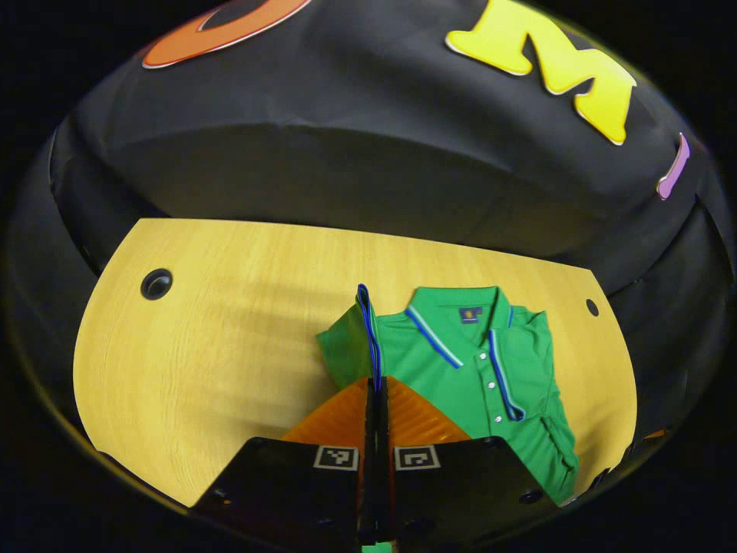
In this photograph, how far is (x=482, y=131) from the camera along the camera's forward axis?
222 millimetres

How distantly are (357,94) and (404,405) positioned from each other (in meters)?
0.30

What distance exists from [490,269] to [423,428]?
35.8 centimetres

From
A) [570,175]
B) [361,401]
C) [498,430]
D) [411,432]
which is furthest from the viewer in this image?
[570,175]

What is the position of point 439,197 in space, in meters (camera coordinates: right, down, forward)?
(0.097, -0.126, 0.315)

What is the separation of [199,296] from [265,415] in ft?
0.56

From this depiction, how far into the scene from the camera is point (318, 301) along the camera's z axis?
279 mm

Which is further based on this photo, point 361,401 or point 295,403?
point 295,403

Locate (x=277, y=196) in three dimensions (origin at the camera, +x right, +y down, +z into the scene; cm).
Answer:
(-12.5, -12.4, 30.3)

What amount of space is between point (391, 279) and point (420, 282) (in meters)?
0.04

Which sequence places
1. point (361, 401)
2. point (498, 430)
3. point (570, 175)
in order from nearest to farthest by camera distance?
1. point (361, 401)
2. point (498, 430)
3. point (570, 175)

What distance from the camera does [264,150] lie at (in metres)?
0.24

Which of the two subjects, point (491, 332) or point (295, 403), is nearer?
point (295, 403)

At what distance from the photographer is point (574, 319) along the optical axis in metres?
0.34

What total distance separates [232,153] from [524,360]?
485 mm

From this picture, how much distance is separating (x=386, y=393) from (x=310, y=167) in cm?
28.0

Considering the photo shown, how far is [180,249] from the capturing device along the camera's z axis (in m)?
0.28

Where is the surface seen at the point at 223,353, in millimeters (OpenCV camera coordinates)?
(-150, 88, 209)

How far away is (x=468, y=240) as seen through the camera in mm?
396

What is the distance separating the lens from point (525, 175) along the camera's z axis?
269 mm

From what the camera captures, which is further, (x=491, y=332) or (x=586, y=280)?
(x=586, y=280)

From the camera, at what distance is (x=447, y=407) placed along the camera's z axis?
222 mm

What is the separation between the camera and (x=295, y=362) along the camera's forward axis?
0.23 m
